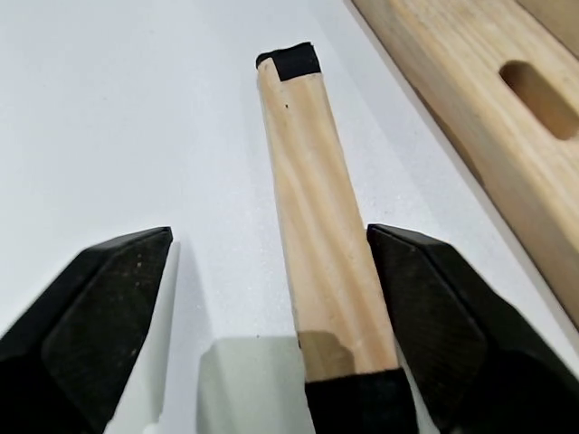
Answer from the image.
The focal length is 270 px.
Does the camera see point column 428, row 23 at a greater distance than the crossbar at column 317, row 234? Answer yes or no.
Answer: Yes
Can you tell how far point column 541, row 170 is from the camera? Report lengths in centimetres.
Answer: 8.5
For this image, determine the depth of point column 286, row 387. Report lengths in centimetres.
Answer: 8.9
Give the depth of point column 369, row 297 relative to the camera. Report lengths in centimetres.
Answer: 7.5
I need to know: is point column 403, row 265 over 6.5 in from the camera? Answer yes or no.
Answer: No
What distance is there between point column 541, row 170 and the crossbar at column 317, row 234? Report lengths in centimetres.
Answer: 7.2
